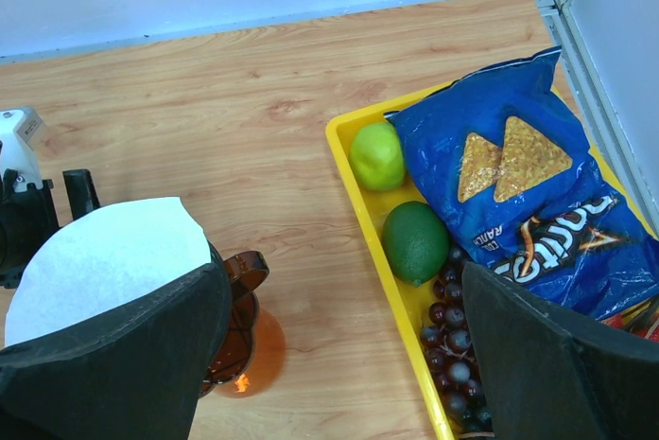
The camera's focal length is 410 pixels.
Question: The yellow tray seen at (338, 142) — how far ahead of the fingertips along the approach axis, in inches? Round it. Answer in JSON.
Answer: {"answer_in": 10}

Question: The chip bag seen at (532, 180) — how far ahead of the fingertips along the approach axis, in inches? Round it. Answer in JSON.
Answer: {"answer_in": 6}

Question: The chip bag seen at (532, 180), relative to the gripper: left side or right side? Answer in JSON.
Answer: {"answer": "right"}

